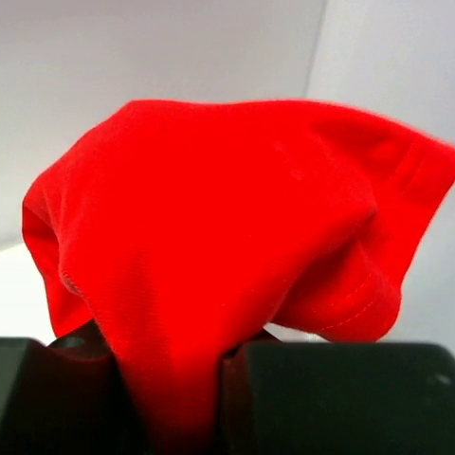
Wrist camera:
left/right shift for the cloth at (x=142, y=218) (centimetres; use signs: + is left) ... +0.6
